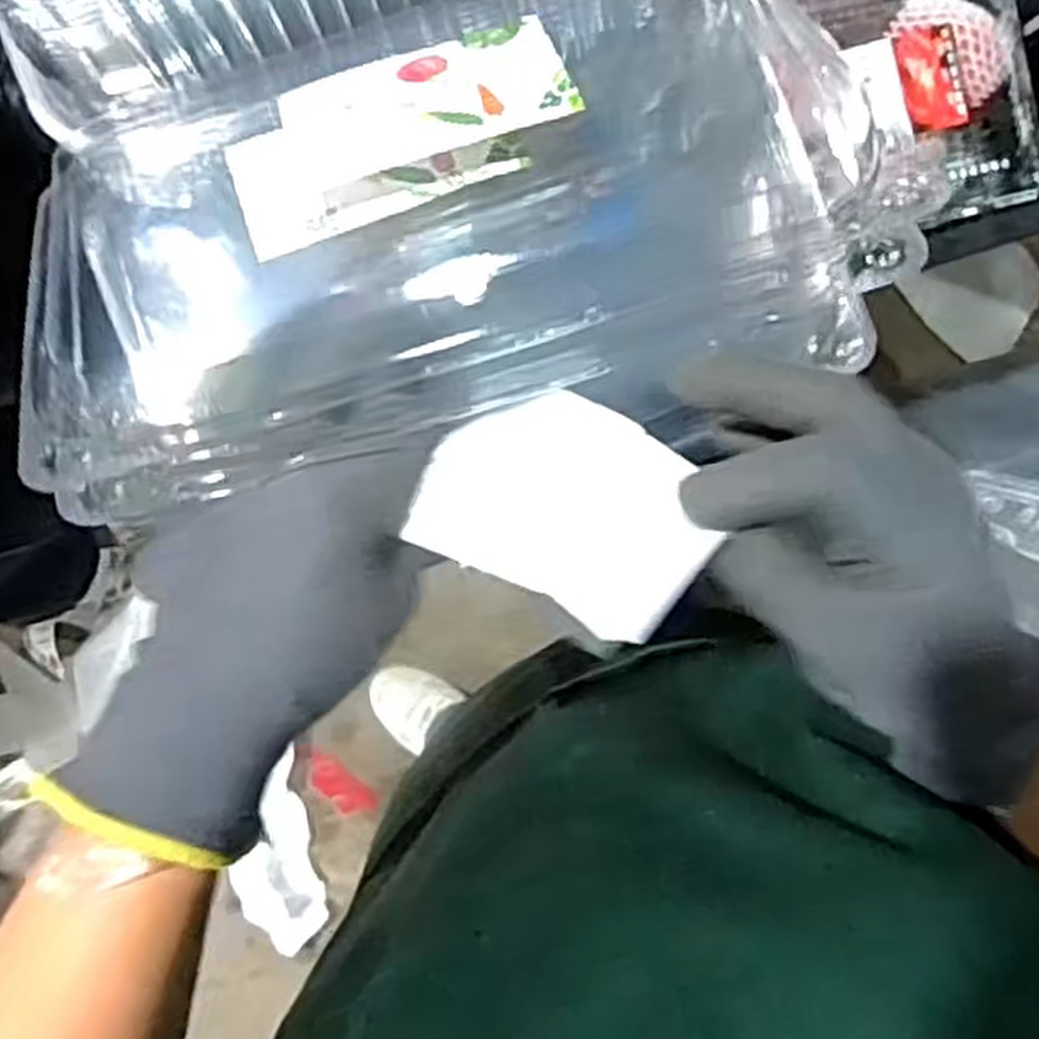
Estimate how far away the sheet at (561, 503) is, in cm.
30.7
